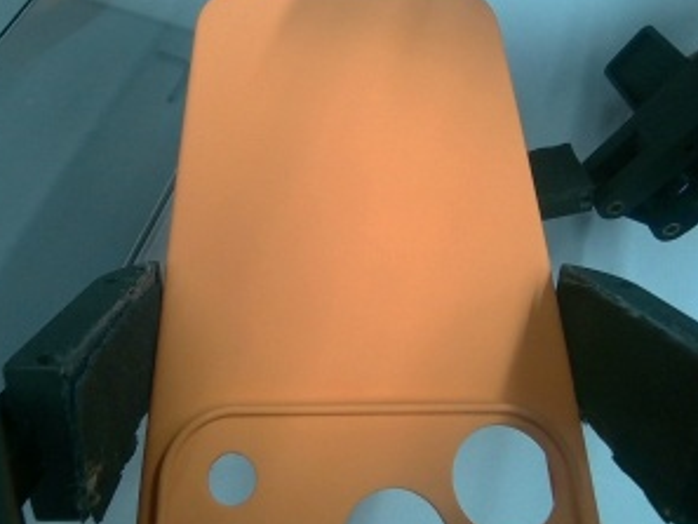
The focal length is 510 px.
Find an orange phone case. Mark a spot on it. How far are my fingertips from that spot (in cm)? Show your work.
Where the fingertips would meet: pixel (356, 295), depth ~ 11.4 cm
Orange phone case: pixel (363, 339), depth ~ 8.3 cm
Forward = object depth - fingertip depth = 8.3 - 11.4 = -3.1 cm
Right of the fingertips ~ -0.1 cm
Down from the fingertips ~ 0.5 cm
Total distance = sqrt(forward**2 + right**2 + down**2) = sqrt((-3.1)**2 + (-0.1)**2 + 0.5**2) = 3.1 cm
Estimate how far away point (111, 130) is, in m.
0.20
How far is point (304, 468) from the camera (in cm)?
7.4
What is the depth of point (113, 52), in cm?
21.5
